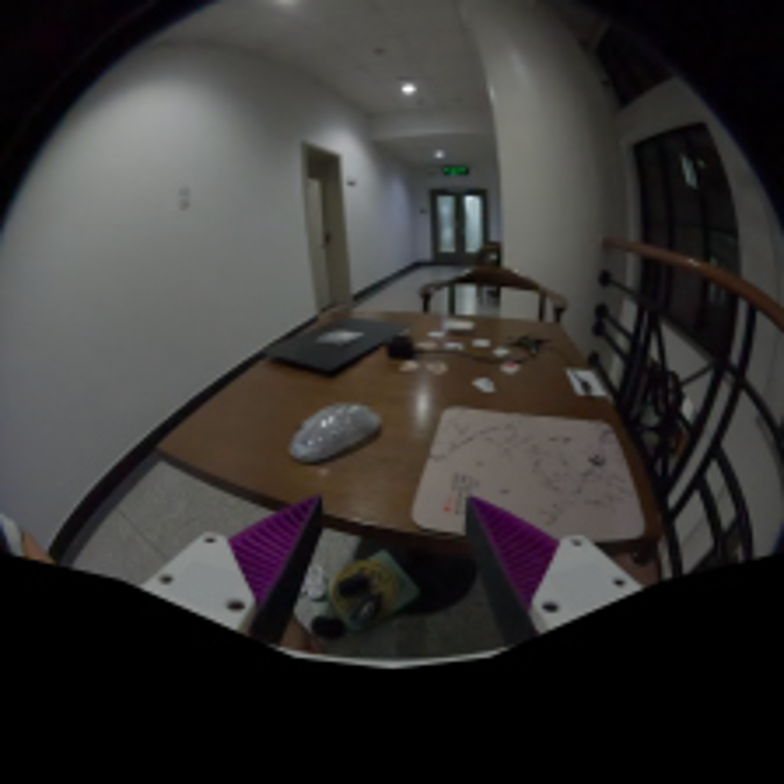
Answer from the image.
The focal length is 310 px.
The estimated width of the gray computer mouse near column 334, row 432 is 6.5 cm.
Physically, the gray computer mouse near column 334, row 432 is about 11.4 cm in length.
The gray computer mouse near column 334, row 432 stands 3.1 cm high.
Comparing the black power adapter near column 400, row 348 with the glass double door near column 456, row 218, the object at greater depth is the glass double door.
